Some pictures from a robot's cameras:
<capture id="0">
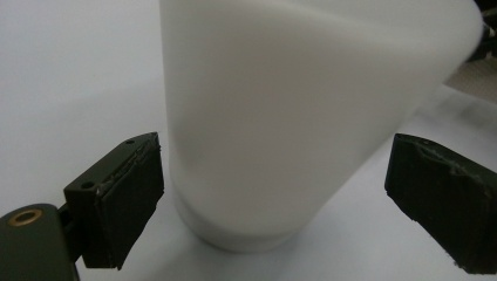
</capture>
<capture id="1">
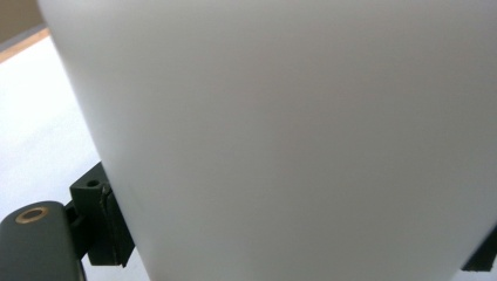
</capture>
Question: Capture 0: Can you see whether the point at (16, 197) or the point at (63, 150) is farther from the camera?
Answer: The point at (63, 150)

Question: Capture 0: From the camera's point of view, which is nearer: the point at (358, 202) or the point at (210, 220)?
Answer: The point at (210, 220)

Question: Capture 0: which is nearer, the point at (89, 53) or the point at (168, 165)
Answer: The point at (168, 165)

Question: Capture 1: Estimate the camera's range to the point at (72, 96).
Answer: Approximately 253 mm

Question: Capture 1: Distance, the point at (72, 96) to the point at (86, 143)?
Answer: Approximately 78 mm

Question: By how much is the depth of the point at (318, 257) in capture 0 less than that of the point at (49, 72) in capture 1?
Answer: 142 mm

